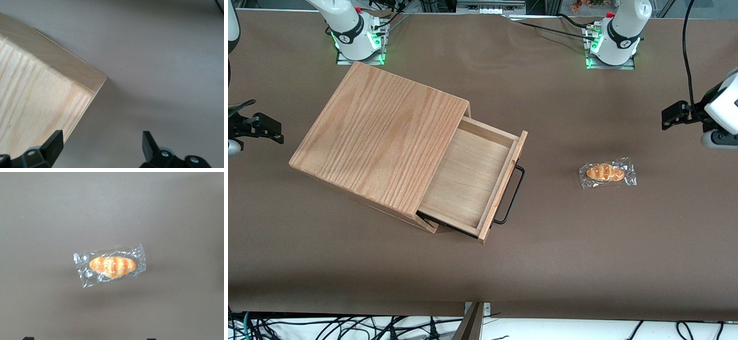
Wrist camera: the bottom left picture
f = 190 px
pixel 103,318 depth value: 59 cm
